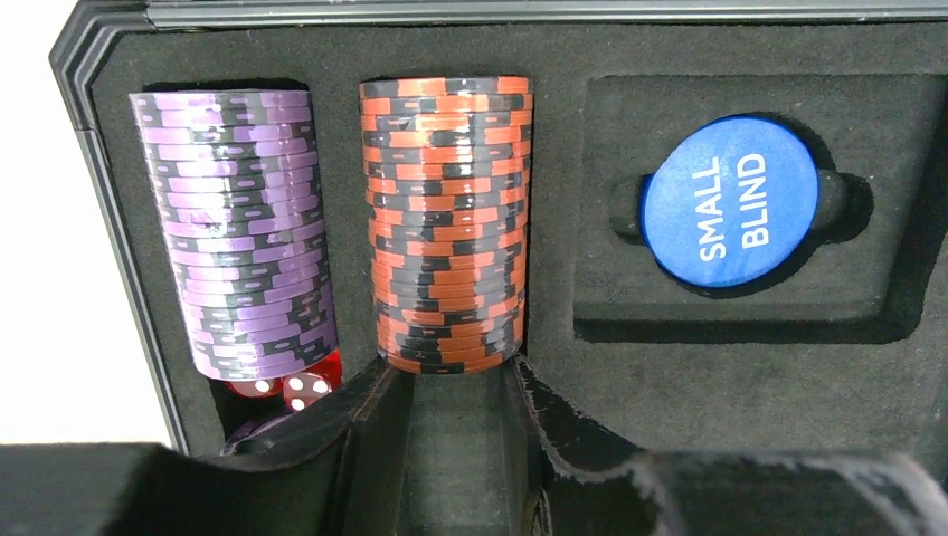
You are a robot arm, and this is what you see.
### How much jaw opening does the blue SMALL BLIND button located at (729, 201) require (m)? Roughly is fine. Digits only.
0.05

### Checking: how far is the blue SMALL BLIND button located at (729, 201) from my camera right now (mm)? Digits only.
133

